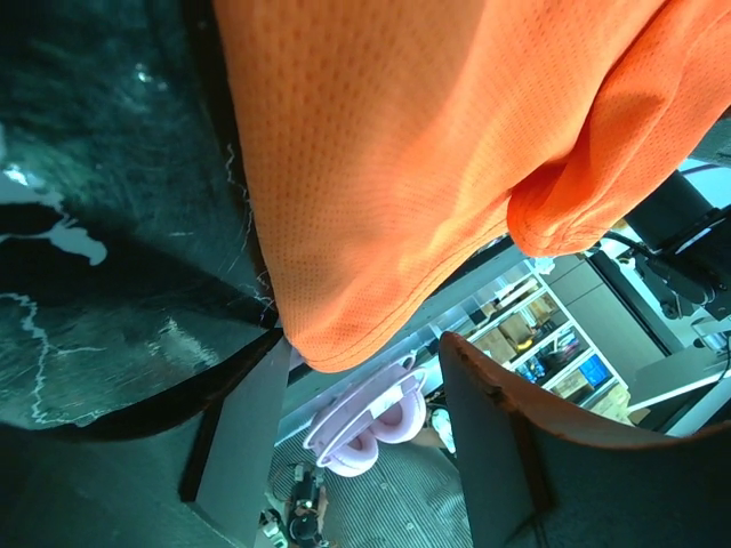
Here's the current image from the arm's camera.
Can you tell if the spot at pixel (191,436) is more than 3 cm away from the camera? True or false?
true
Of the spot at pixel (472,48) and the spot at pixel (503,140), which sits deeper in the scene? Reply in plain English.
The spot at pixel (503,140), it's more distant.
Report the depth value at the spot at pixel (459,223). [cm] Reply in plain English.
15.0 cm from the camera.
Tell me: the spot at pixel (99,65) or the spot at pixel (362,209), which is nearer the camera? Reply in plain English.
I'd say the spot at pixel (99,65).
Using depth, how far is the spot at pixel (99,65) from the spot at pixel (459,223) (cm)? Reply in plain English.
Looks like 12.3 cm.
For this image, determine the depth of the spot at pixel (201,425). [cm] Reply in plain English.
7.1 cm from the camera.
What's the length of the vector from the spot at pixel (362,209) to the spot at pixel (472,48) (cm)? Reply in plain English.
Roughly 3.4 cm.
Distance of the spot at pixel (201,425) relative to the spot at pixel (503,140) (cm)? Reply in plain English.
They're about 9.0 cm apart.
